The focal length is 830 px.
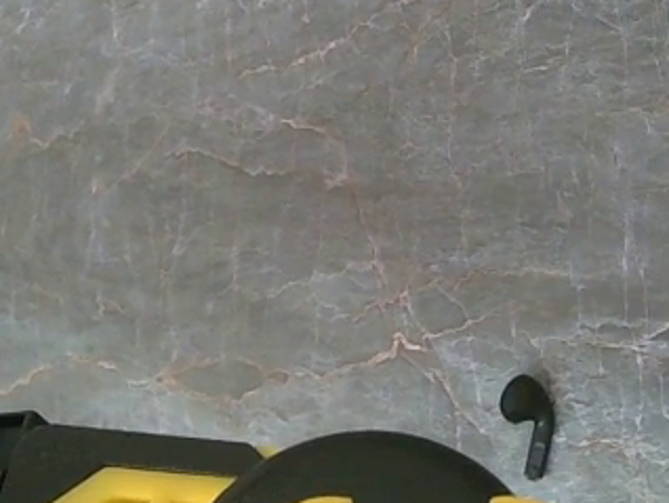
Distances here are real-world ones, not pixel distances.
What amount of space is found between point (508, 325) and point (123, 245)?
20.4 cm

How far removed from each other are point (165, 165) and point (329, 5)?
0.11 m

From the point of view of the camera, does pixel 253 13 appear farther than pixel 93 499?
Yes

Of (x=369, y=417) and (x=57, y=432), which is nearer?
(x=57, y=432)

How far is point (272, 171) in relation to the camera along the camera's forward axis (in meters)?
0.34

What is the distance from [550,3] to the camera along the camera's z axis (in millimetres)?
263

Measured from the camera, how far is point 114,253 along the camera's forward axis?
1.308ft

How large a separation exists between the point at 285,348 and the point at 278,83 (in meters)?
0.11

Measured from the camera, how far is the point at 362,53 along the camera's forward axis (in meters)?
0.31

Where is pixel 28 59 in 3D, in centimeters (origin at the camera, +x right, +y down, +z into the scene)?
(-16.4, -10.4, 45.9)

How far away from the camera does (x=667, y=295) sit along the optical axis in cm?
23.2

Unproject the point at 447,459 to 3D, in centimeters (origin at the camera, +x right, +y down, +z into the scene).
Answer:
(1.5, 2.8, 11.0)

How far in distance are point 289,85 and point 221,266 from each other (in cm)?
8.0

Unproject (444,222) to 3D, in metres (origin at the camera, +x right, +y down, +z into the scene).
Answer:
(0.039, -0.010, 0.283)

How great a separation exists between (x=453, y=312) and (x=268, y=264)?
8.9cm

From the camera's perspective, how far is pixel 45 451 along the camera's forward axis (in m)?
0.14

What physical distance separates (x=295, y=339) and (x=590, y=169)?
13.4cm

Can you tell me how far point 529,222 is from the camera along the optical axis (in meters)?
0.26

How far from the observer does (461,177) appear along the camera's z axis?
0.919 ft

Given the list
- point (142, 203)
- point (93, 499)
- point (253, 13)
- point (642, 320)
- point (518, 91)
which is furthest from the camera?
point (142, 203)

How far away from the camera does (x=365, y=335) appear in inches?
11.90

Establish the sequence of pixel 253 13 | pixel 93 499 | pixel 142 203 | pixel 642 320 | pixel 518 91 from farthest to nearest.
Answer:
pixel 142 203, pixel 253 13, pixel 518 91, pixel 642 320, pixel 93 499

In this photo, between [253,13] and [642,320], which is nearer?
[642,320]
